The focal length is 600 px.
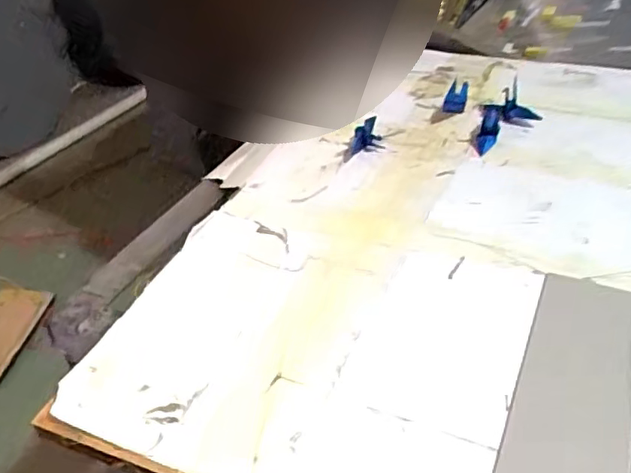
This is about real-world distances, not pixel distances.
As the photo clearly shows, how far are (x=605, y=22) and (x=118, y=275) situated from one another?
1.082 metres

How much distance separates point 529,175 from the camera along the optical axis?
614 mm

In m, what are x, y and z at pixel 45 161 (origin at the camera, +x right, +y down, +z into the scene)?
(-1.043, -0.291, 2.319)

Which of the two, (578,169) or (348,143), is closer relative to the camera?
(578,169)

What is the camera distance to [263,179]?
62.5 cm

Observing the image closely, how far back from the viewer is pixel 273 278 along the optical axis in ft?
1.673

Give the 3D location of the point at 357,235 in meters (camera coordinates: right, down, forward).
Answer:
(0.039, -0.001, 0.552)

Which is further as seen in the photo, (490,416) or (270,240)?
(270,240)

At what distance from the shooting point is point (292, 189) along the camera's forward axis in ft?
1.985

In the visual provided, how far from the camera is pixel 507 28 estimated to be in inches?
48.49

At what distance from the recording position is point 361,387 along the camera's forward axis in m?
0.411

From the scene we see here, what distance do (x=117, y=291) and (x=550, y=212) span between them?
405 millimetres

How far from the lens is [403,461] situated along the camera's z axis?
1.196 ft

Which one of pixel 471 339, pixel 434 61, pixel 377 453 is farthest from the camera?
pixel 434 61

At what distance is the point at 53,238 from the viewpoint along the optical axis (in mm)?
2102

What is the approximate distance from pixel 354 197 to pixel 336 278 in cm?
12.5

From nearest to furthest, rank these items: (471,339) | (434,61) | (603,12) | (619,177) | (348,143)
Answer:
(471,339)
(619,177)
(348,143)
(434,61)
(603,12)

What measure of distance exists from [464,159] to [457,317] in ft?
0.779

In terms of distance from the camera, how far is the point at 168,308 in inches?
18.96

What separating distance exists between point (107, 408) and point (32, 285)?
5.723 ft

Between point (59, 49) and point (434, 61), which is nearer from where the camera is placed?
point (434, 61)

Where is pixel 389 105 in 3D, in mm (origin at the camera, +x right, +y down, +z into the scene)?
(90, -160, 731)

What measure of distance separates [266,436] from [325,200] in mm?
276
